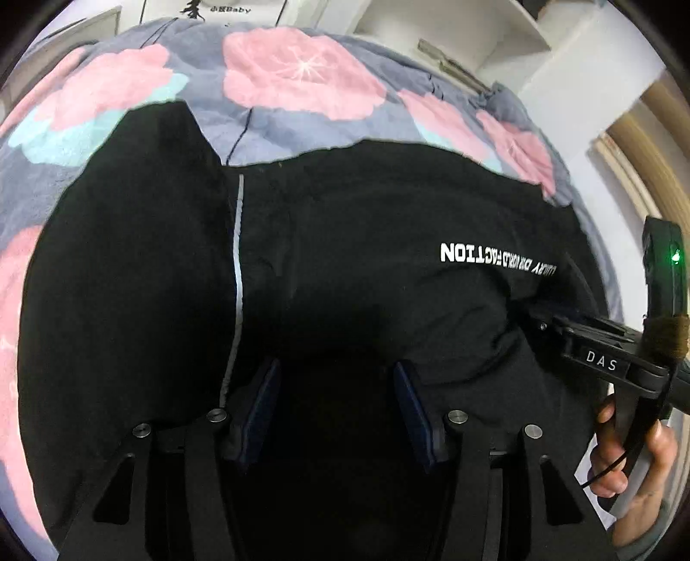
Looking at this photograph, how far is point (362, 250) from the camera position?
0.450 feet

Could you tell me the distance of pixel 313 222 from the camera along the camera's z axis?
0.453ft

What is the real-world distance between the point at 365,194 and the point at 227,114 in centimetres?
21.9

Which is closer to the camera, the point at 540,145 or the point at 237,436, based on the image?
the point at 237,436

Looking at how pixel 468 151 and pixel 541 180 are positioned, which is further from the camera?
pixel 541 180

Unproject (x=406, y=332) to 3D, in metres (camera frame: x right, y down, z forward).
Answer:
(0.036, 0.020, 0.141)

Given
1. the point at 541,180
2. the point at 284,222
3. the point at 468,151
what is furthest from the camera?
the point at 541,180

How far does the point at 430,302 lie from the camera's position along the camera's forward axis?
0.472ft

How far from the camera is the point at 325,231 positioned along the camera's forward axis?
13.8cm

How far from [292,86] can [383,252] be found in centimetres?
31.6

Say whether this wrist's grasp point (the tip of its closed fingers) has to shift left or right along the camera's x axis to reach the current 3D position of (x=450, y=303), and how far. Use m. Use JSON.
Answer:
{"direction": "right", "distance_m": 0.065}

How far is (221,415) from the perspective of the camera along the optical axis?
0.071m

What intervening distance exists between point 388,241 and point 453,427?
0.327 ft

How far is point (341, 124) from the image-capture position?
0.917ft

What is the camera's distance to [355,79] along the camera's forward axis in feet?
1.106

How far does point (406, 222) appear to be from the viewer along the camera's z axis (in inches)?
5.61

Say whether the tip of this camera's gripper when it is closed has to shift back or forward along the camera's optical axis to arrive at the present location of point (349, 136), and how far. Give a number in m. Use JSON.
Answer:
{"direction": "forward", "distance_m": 0.142}

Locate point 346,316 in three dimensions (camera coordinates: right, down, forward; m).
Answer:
(0.004, 0.011, 0.135)

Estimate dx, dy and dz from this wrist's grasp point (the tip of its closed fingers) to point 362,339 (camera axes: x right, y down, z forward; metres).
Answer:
(0.012, -0.012, 0.006)

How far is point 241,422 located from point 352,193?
4.89 inches

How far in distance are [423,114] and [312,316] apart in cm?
45.0

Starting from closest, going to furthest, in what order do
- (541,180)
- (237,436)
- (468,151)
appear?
(237,436)
(468,151)
(541,180)

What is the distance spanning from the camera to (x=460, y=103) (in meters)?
0.483

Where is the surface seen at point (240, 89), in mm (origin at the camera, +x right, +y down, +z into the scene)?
(-126, -260, 249)

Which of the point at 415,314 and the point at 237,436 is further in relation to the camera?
the point at 415,314

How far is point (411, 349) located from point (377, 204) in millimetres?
82

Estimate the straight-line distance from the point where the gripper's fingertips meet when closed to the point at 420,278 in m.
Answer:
0.063
